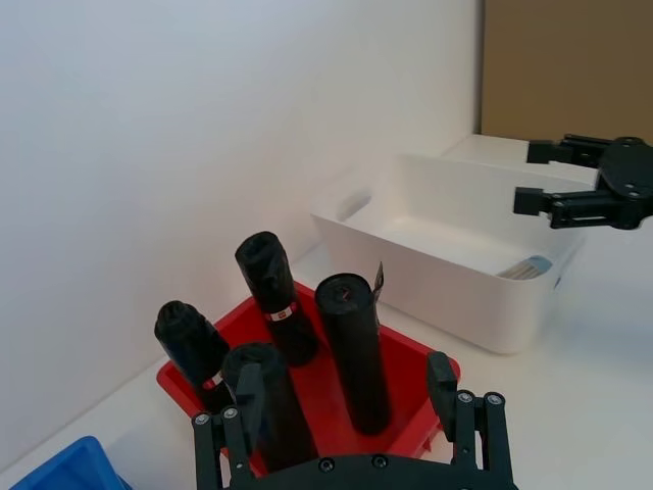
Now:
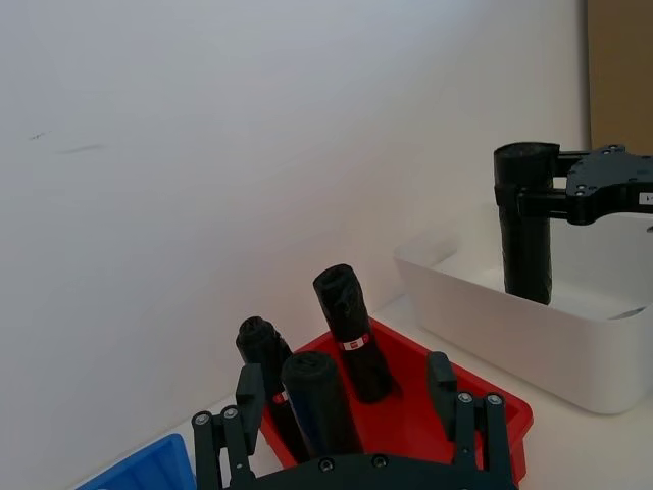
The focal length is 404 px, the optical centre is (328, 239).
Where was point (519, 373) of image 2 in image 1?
[436, 322]
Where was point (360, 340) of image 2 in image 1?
[288, 309]
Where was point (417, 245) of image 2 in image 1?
[332, 198]
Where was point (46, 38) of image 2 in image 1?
out of view
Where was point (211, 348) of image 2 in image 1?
[114, 328]
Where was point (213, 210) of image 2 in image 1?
[101, 171]
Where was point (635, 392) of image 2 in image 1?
[532, 334]
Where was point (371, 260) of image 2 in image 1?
[284, 214]
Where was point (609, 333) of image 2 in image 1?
[523, 291]
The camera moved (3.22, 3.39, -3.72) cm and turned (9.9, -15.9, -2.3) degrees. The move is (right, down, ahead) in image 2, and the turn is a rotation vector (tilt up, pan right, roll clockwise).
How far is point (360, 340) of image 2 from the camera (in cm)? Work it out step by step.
Same point in image 1: (288, 309)
Lens distortion: small
With the camera's turn undone = (288, 309) rotated by (-9.9, 15.9, 2.3) degrees = (398, 386)
Parallax in y = 386 - 340 = 46 px
Pixels from centre = 386 - 239 = 147 px
Depth = (focal length * move down - pixels from centre * move ahead) / parallax = (404 * 3.39 - 147 * (-3.72)) / 46 = (1369.56 - (-546.84)) / 46 = 1916.4 / 46 = 41.7 cm
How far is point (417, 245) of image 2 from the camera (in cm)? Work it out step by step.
Same point in image 1: (332, 198)
Lens distortion: small
With the camera's turn undone = (332, 198) rotated by (-9.9, 15.9, 2.3) degrees = (448, 271)
Parallax in x = 448 - 417 = 31 px
Pixels from centre = 448 - 328 = 120 px
Depth = (focal length * move right - pixels from centre * move ahead) / parallax = (404 * 3.22 - 120 * (-3.72)) / 31 = (1300.88 - (-446.4)) / 31 = 1747.28 / 31 = 56.4 cm
